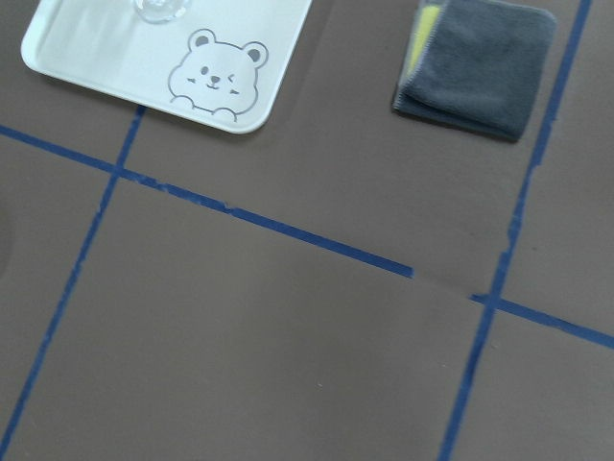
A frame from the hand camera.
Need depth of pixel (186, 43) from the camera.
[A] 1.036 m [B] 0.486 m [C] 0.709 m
B
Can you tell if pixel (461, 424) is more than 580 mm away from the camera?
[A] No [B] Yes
A
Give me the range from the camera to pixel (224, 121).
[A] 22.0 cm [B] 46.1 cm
B
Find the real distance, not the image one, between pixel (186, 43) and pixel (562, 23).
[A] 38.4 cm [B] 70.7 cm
A
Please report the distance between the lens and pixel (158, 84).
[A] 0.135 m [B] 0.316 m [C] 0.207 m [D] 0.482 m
D
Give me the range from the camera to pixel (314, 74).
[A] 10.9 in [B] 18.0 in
B
